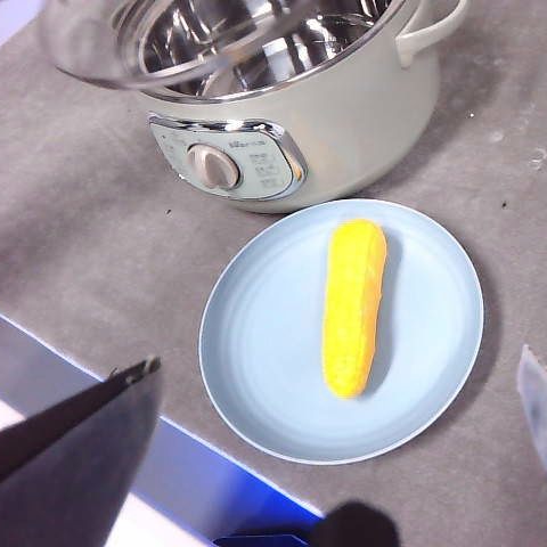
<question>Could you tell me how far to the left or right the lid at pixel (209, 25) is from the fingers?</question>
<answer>4.9 inches to the left</answer>
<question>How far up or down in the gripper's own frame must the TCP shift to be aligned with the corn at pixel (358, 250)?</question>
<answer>1.8 inches down</answer>
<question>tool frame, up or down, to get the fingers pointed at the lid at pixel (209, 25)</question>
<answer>up</answer>
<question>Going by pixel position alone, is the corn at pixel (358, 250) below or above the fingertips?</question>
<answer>above</answer>
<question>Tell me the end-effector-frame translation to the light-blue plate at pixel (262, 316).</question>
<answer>2.5 inches to the left; 4.1 inches down; 9.5 inches forward</answer>
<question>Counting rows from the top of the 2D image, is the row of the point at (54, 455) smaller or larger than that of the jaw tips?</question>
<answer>larger</answer>
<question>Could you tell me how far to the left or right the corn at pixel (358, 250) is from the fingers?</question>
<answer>0.4 inches to the right</answer>
